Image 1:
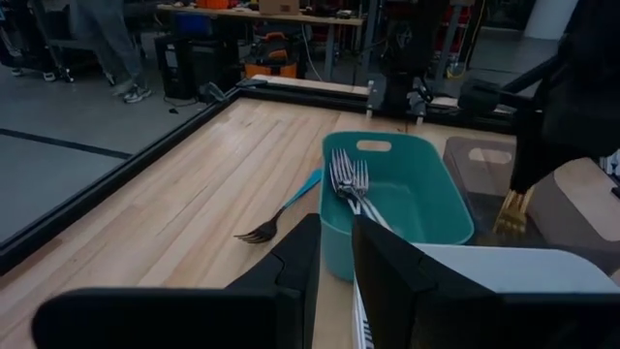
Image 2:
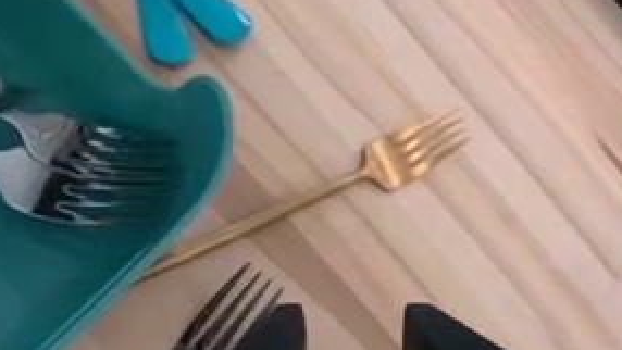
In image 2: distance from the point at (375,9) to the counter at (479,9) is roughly 6.3 cm
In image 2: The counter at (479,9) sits 37.8 cm from the camera.
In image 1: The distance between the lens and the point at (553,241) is 37.2 cm.
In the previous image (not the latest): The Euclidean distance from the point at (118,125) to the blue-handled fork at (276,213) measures 260.5 cm.
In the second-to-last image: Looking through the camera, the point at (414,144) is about 44.3 cm away.
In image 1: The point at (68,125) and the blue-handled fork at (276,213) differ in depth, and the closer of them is the blue-handled fork at (276,213).
